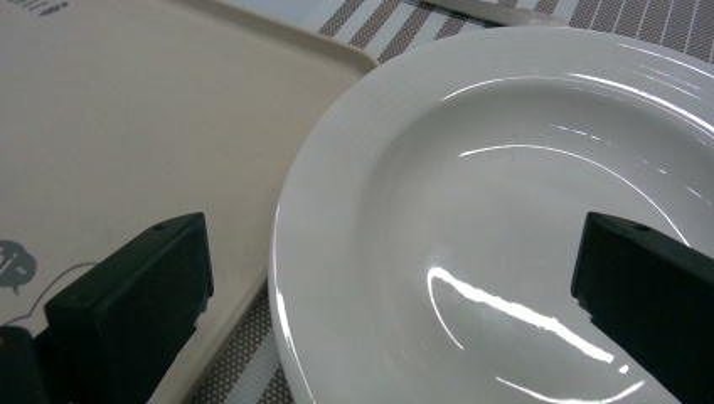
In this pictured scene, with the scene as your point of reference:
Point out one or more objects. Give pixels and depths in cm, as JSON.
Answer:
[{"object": "tray", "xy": [127, 127], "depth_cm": 19.9}]

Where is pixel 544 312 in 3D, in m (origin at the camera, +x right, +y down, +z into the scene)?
(0.073, 0.043, 0.141)

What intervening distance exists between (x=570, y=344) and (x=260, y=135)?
0.167 m

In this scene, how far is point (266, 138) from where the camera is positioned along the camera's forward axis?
19.1 cm

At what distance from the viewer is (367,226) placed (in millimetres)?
144

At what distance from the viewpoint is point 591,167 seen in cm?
16.7

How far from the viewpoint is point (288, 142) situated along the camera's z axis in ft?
0.623

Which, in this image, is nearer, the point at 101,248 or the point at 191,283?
the point at 191,283

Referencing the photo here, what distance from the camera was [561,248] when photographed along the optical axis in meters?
0.152

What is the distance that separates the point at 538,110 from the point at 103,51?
0.256 m

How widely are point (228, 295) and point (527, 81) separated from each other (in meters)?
0.162

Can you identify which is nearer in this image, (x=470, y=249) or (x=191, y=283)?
(x=191, y=283)

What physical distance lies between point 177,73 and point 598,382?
25.5 centimetres

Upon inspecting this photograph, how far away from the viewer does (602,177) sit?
0.165 m

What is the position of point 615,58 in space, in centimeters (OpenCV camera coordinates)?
(11.6, -6.4, 16.2)

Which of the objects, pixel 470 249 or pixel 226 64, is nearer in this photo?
pixel 470 249

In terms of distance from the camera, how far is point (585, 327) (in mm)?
138

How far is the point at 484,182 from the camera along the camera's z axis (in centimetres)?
16.6
